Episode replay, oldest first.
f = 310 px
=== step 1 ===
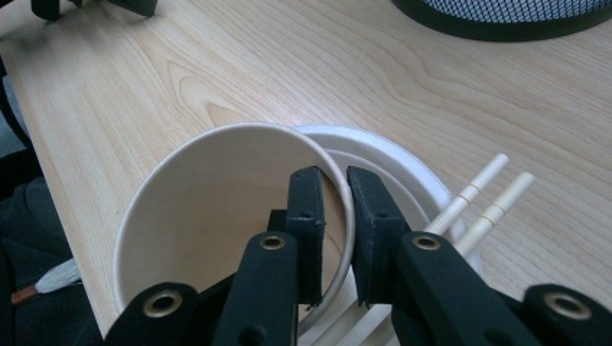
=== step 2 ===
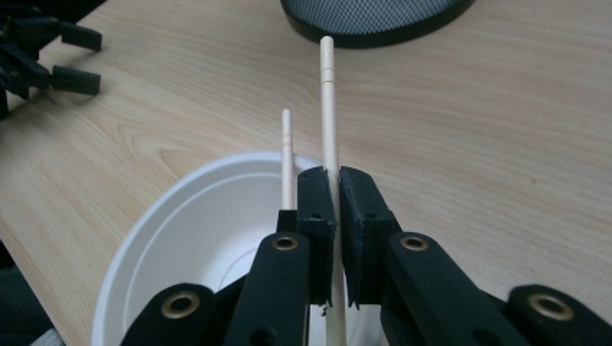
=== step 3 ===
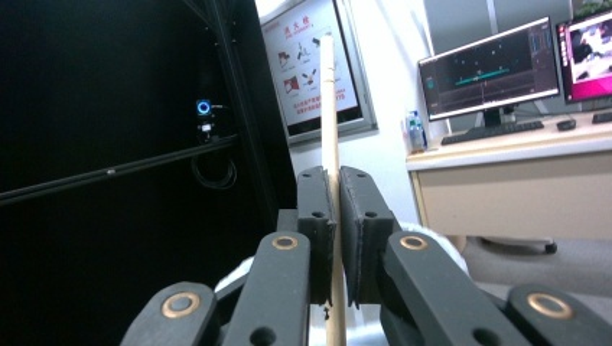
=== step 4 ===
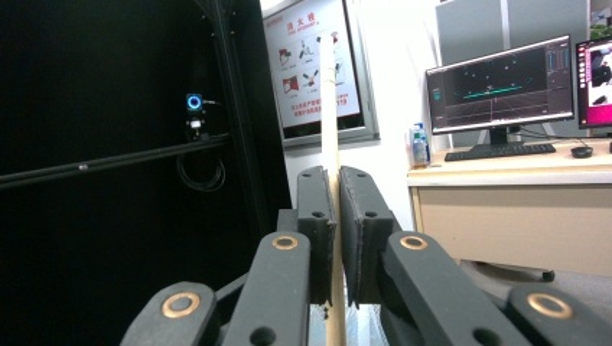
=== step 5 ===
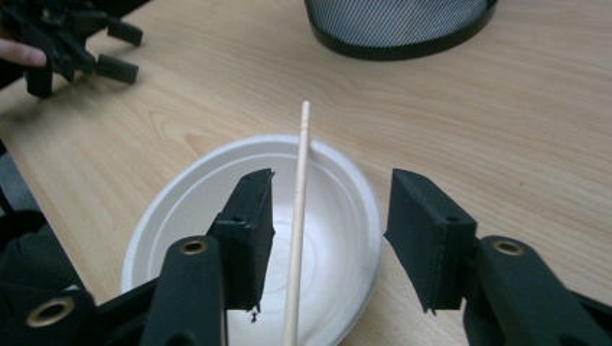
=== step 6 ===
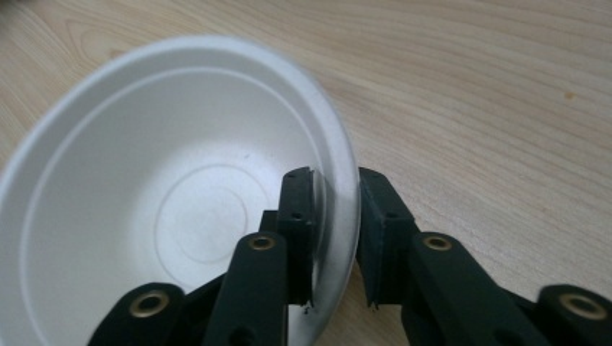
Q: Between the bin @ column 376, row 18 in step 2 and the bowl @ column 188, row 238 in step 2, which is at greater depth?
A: The bin
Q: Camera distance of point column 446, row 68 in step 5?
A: Roughly 0.264 m
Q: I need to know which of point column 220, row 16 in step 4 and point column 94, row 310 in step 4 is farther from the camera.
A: Point column 220, row 16 in step 4
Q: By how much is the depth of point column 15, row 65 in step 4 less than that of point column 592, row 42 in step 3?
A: 0.270 m
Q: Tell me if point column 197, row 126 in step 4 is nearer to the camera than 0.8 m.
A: No
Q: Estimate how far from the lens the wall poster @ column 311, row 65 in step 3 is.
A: Roughly 1.706 m
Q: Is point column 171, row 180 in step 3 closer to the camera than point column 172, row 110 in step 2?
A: No
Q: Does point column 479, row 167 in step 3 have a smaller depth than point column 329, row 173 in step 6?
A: No
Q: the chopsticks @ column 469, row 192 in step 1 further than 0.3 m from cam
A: No
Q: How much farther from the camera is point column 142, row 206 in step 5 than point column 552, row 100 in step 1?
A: 0.062 m
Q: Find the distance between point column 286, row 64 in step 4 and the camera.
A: Roughly 1.696 m
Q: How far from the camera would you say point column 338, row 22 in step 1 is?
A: Roughly 0.247 m
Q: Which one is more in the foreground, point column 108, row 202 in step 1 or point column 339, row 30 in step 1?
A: Point column 108, row 202 in step 1
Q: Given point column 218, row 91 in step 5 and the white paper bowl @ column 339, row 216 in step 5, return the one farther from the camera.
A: Point column 218, row 91 in step 5
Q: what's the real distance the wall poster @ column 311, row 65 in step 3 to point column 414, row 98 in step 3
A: Roughly 0.596 m
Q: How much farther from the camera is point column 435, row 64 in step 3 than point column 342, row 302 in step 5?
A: 1.583 m
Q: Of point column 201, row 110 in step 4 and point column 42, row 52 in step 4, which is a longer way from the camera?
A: Point column 201, row 110 in step 4
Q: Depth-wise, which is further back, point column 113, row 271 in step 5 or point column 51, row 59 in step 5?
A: Point column 51, row 59 in step 5
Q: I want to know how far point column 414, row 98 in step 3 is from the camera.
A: Roughly 1.707 m
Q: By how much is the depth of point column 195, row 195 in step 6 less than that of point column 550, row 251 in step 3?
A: 1.561 m
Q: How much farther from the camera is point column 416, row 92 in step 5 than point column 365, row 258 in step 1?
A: 0.175 m
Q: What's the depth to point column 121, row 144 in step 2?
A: Roughly 0.275 m
